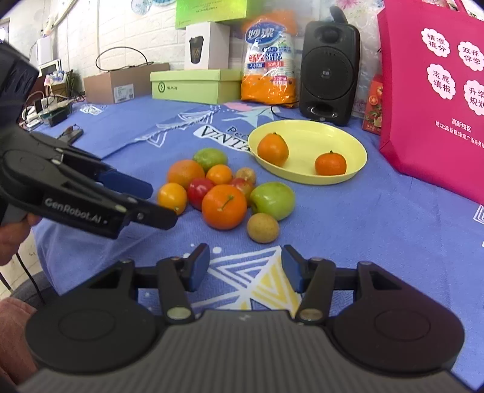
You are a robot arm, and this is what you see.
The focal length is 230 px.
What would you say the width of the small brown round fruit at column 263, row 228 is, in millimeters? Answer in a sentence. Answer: The estimated width of the small brown round fruit at column 263, row 228 is 27 mm.
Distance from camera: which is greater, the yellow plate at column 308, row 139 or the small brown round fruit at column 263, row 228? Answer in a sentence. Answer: Of the yellow plate at column 308, row 139 and the small brown round fruit at column 263, row 228, the one with the larger depth is the yellow plate.
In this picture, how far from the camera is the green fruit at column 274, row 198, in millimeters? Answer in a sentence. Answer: From where the picture was taken, the green fruit at column 274, row 198 is about 202 mm away.
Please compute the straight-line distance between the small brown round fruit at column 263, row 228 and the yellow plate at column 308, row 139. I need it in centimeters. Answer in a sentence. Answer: From the small brown round fruit at column 263, row 228 to the yellow plate at column 308, row 139 it is 24.8 cm.
